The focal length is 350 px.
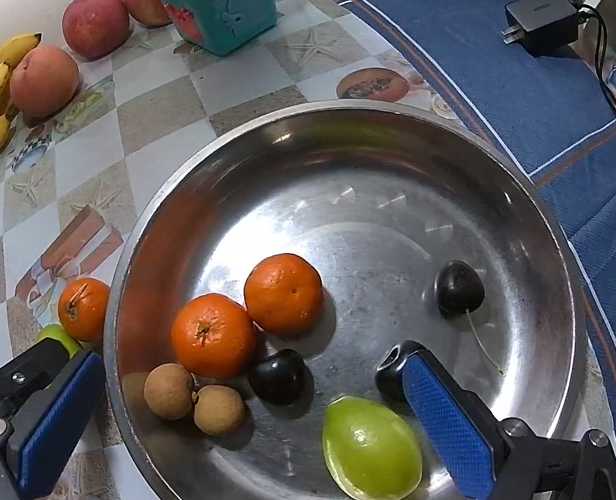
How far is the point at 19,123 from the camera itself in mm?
263

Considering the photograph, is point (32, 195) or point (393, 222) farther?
point (32, 195)

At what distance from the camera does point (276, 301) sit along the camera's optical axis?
149 mm

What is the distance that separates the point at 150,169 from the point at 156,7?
0.612 feet

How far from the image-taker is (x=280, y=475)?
14.7 cm

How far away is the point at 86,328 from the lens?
15.5 cm

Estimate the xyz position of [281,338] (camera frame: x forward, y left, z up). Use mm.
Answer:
(172, 12, -44)

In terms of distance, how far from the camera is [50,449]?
0.058m

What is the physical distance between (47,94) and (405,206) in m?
0.304

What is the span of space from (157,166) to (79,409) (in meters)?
0.173

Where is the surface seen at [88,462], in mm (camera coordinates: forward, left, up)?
(150, 124, -128)

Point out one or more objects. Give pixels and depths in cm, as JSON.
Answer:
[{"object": "steel bowl", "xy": [368, 132], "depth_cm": 18.4}]

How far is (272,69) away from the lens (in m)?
0.238

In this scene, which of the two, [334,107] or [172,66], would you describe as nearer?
[334,107]

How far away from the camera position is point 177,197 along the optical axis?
0.563 feet

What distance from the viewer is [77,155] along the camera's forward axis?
227mm

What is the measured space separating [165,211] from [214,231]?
0.030m

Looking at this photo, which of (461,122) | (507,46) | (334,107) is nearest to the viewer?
(334,107)
